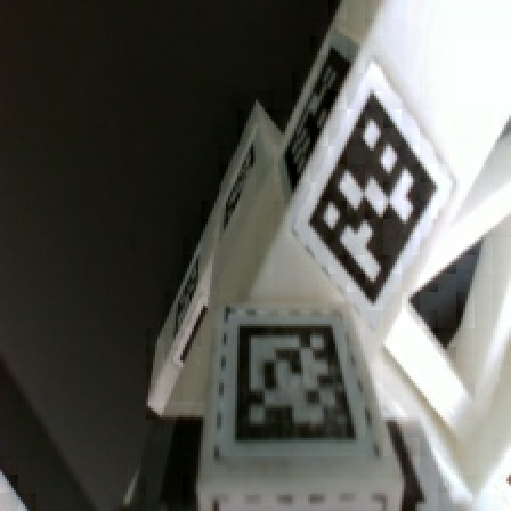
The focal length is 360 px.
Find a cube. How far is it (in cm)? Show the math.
Pixel: (293, 418)
Opposite edges: (208, 408), (377, 408)
Size in the image = 377 - 208 = 169 px
True size: about 2.9 cm
Distance from the camera = focal length * true size / size in the image = 360 * 2.9 / 169 = 6.2 cm
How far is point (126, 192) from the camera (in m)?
0.176
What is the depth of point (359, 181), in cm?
7.3
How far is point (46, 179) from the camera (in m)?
0.172
